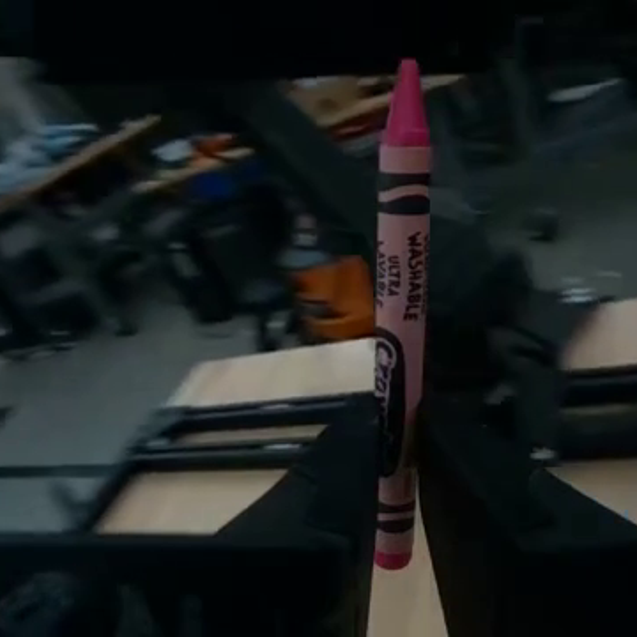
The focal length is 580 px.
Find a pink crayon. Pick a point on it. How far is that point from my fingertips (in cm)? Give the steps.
Where the fingertips would meet: pixel (402, 424), depth ≈ 11.0 cm
Pink crayon: pixel (406, 140), depth ≈ 8.8 cm
Ahead = object depth − fingertip depth = 8.8 − 11.0 = -2.2 cm
Right of the fingertips ≈ -0.1 cm
Down from the fingertips ≈ -4.7 cm
Distance = √(ahead² + right² + down²) = √((-2.2)² + (-0.1)² + (-4.7)²) = 5.2 cm
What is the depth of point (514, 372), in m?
0.421
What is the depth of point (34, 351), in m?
3.907
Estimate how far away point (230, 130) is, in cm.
40.9
